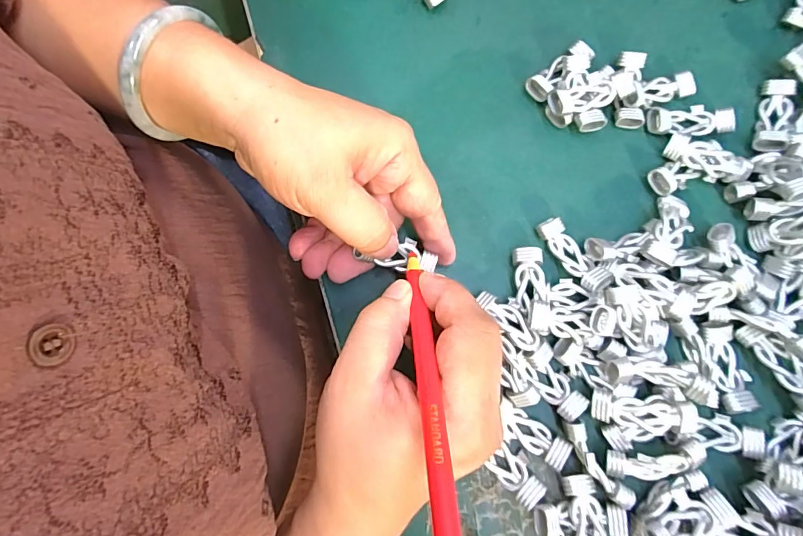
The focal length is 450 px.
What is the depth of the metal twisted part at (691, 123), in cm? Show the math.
Endpoints: (645, 123), (735, 119)
Actual span ≈ 5.2 cm
Span in the image = sqrt((735 - 645)^2 + (123 - 119)^2) = 90 px
Distance = focal length * actual span / span in the image = 450 * 5.2 / 90 = 26.0 cm
